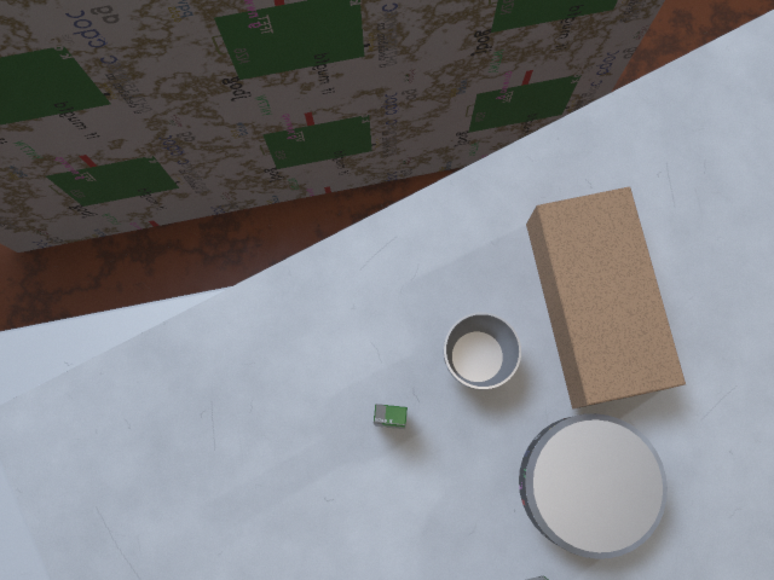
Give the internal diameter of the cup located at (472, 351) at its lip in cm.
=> About 4.5 centimeters.
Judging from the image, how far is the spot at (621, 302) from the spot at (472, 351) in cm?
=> About 9.9 centimeters.
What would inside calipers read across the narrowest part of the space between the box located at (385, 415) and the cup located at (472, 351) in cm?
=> About 3.4 centimeters.
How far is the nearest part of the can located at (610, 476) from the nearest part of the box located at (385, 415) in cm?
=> About 7.7 centimeters.
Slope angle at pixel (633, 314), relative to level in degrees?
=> About 0 degrees.
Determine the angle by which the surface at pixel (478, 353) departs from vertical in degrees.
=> About 90 degrees.
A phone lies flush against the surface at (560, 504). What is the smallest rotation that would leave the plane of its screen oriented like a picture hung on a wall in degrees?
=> About 90 degrees.
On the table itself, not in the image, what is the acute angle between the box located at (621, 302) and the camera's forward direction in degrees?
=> About 8 degrees.
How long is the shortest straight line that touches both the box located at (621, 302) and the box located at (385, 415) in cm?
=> About 10.6 centimeters.
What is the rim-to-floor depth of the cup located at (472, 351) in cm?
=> About 3.3 centimeters.
